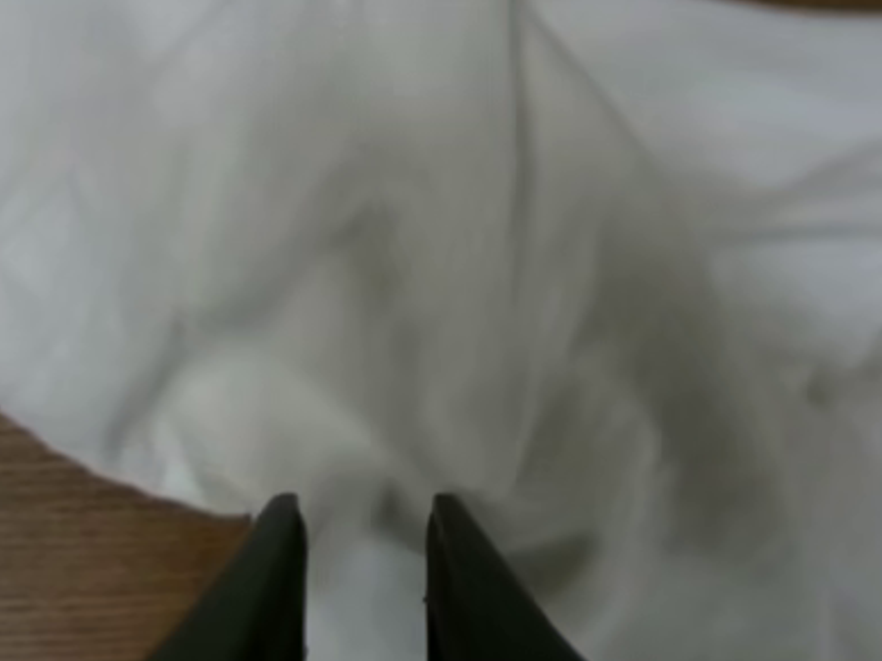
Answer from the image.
Do we move right or left to line up with the white garment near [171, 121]? -> Left.
What distance along the pointing axis separates the jaws from the white garment in cm? -> 5.2 centimetres.
Give the vertical distance between the gripper's pointing direction and the white garment in the hand-mounted camera view. Give it in cm. -> Up: 4.0 centimetres.
